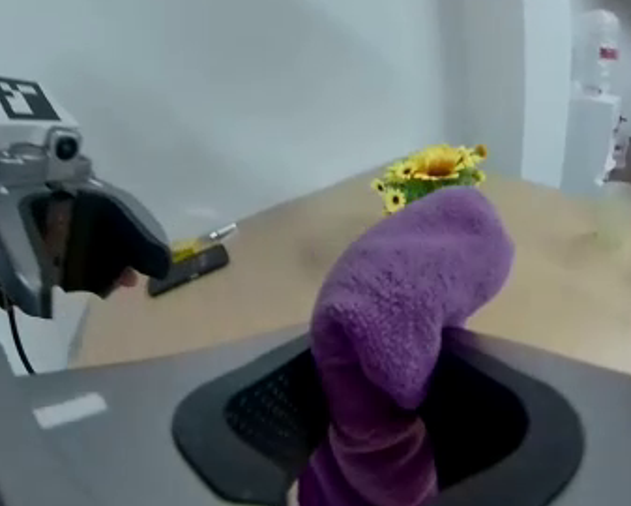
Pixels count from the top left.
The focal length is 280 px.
Now determine: the spot at x=594, y=220 or the spot at x=543, y=8, which is farther from the camera?

spot at x=543, y=8

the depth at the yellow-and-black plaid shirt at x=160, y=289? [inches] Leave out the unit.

Not visible.

